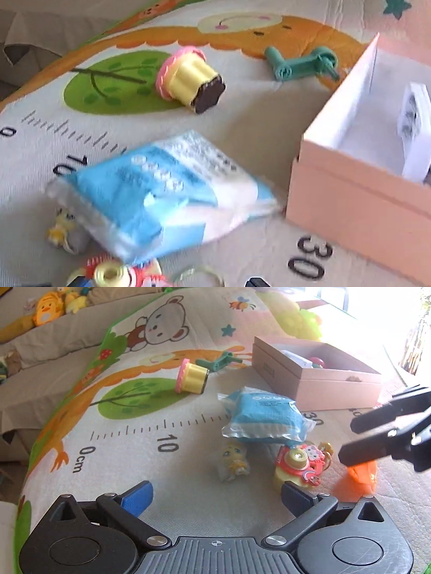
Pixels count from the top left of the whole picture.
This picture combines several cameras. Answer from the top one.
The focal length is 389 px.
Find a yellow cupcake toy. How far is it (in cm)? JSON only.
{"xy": [188, 86], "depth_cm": 32.4}
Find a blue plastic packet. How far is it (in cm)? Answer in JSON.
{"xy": [162, 190], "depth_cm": 21.3}
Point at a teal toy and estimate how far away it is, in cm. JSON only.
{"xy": [303, 62], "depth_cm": 36.1}
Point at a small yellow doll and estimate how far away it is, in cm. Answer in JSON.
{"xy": [64, 232], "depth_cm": 23.6}
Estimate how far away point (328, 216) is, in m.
0.22
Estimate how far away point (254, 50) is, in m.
0.42
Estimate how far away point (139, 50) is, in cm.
45.8
